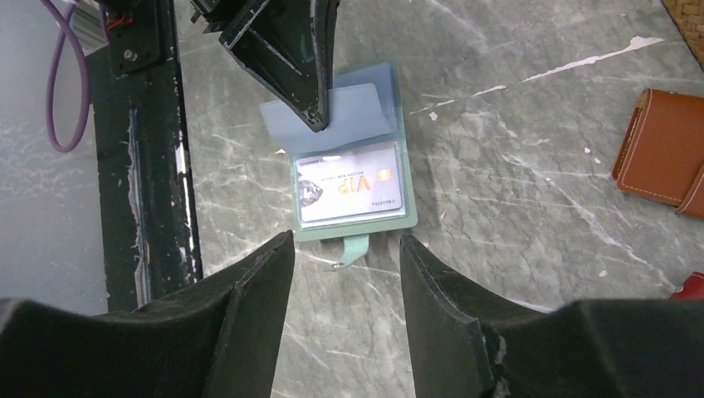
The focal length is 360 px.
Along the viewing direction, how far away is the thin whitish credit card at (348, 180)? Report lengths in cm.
approximately 29.8 cm
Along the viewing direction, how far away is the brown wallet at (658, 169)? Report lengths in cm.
approximately 24.5 cm
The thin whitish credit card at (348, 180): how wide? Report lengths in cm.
approximately 5.3 cm
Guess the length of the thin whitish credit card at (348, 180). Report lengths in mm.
approximately 87 mm
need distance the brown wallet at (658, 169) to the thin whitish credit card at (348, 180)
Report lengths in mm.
approximately 222 mm
